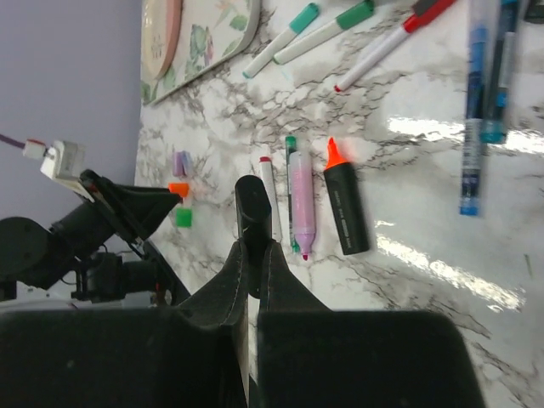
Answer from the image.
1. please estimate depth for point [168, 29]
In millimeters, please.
590
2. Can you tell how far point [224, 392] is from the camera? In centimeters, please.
7
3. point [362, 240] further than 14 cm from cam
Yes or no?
Yes.
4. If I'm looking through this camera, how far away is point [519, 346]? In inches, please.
7
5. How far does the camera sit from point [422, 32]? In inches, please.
9
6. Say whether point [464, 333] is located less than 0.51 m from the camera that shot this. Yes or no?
Yes.
